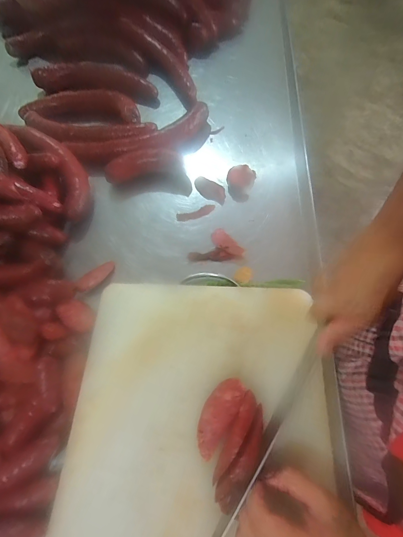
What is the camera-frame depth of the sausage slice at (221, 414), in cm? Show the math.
Edge pixels: (240, 380), (199, 452)
Actual size across the line of sight ≈ 9.3 cm
Size in pixels = √((240 − 199)² + (452 − 380)²) = 83 px
Focal length ≈ 270 px
Depth = focal length × actual size ÷ size in pixels = 270 × 9.3 ÷ 83 = 30.3 cm
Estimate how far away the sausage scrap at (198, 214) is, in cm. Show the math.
Edge pixels: (176, 219), (215, 207)
Actual size across the line of sight ≈ 6.8 cm
Size in pixels = √((215 − 176)² + (219 − 207)²) = 41 px
Depth = focal length × actual size ÷ size in pixels = 270 × 6.8 ÷ 41 = 44.8 cm
